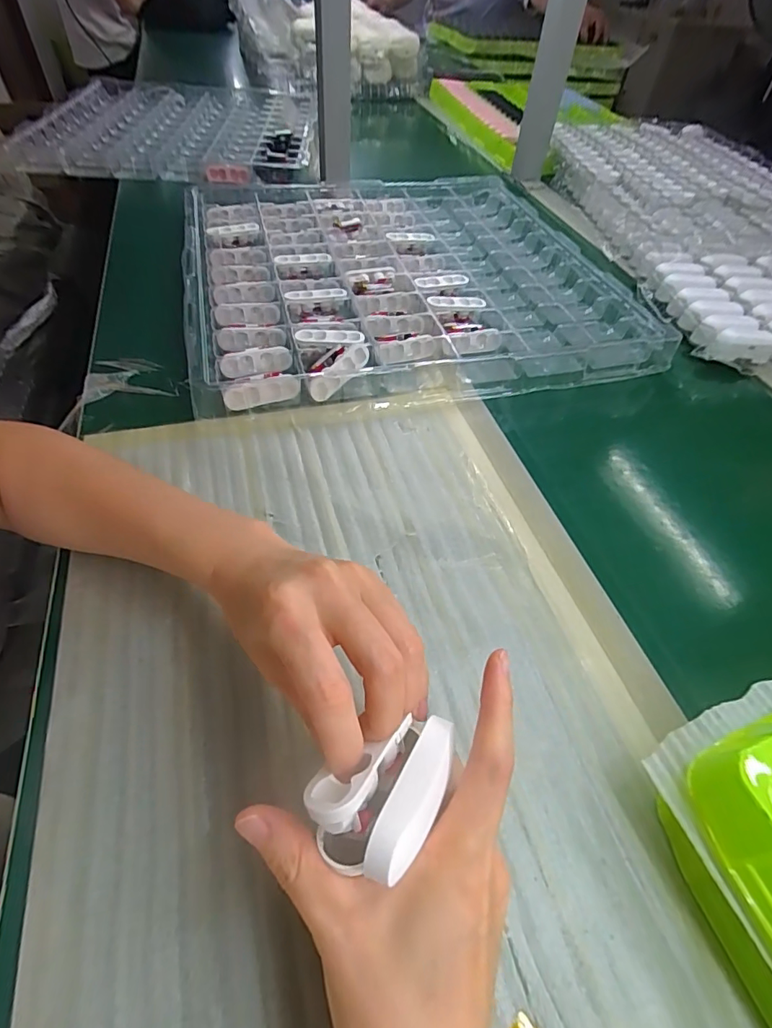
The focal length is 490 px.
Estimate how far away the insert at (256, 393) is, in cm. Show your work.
Edges: (223, 400), (300, 383)
Actual size ~ 6.7 cm
Apparent size = sqrt((300 - 223)**2 + (400 - 383)**2) = 79 px
Depth = focal length * actual size / apparent size = 490 * 6.7 / 79 = 41.6 cm
